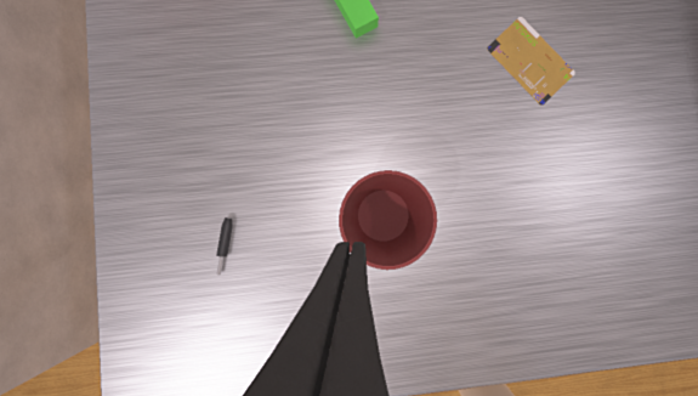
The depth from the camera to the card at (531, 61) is 38.9 cm.
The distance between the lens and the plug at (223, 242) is 39.2 cm.
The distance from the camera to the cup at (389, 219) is 39.2 cm.
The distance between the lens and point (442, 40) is 39.3 cm.
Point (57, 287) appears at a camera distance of 67.6 cm.
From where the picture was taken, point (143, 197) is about 40.5 cm away.
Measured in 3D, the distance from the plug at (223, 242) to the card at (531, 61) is 36.5 cm.
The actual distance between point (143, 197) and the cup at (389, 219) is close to 24.2 cm.
